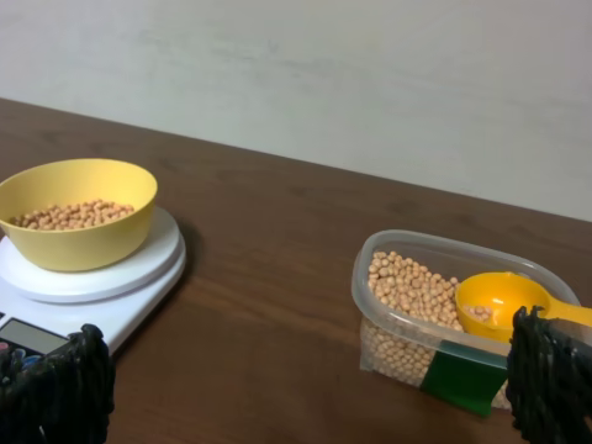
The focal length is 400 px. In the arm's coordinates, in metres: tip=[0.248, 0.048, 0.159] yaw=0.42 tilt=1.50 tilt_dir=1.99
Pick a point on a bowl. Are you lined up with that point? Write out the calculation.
Bowl: at (70, 211)
Where the gripper would land if it went straight down: below the image
Error right in the image ≈ -0.187 m
Error up in the image ≈ 0.231 m
Image right, in the arm's axes = (cos(yaw), sin(yaw)) = (cos(0.42), sin(0.42)) = (0.913, 0.408)
Image up, in the arm's axes = (-sin(yaw), cos(yaw)) = (-0.408, 0.913)
Move = error right × image right + error up × image up = -0.187 × (0.913, 0.408) + 0.231 × (-0.408, 0.913) = (-0.265, 0.135) m
Target = tip + move = (0.248, 0.048) + (-0.265, 0.135) = (-0.017, 0.183) m
Distance to move = √((-0.265)² + 0.135²) = 0.297 m
Lined up (within 0.02 m)? 0.297 ≥ 0.02, so no
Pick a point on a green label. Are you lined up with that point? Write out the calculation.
Green label: at (465, 378)
Where the gripper would land if it went straight down: below the image
Error right in the image ≈ 0.124 m
Error up in the image ≈ 0.116 m
Image right, in the arm's axes = (cos(yaw), sin(yaw)) = (cos(0.42), sin(0.42)) = (0.913, 0.408)
Image up, in the arm's axes = (-sin(yaw), cos(yaw)) = (-0.408, 0.913)
Move = error right × image right + error up × image up = 0.124 × (0.913, 0.408) + 0.116 × (-0.408, 0.913) = (0.066, 0.157) m
Target = tip + move = (0.248, 0.048) + (0.066, 0.157) = (0.314, 0.205) m
Distance to move = √(0.066² + 0.157²) = 0.170 m
Lined up (within 0.02 m)? 0.170 ≥ 0.02, so no
